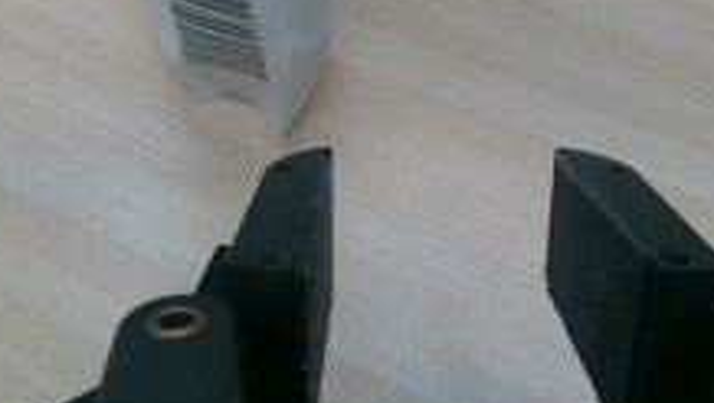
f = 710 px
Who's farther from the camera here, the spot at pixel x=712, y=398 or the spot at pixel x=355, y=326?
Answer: the spot at pixel x=355, y=326
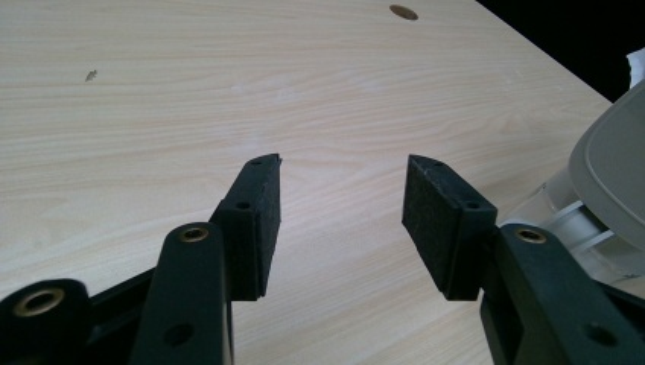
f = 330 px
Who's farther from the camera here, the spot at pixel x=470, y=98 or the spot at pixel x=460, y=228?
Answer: the spot at pixel x=470, y=98
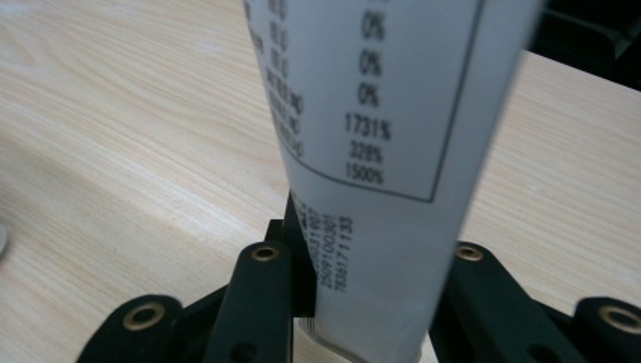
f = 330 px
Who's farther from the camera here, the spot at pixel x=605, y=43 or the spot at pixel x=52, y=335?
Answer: the spot at pixel x=605, y=43
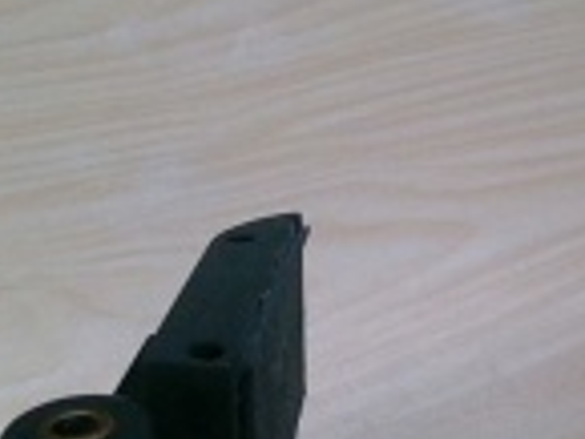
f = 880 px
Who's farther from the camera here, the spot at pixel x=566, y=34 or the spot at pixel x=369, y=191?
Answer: the spot at pixel x=566, y=34
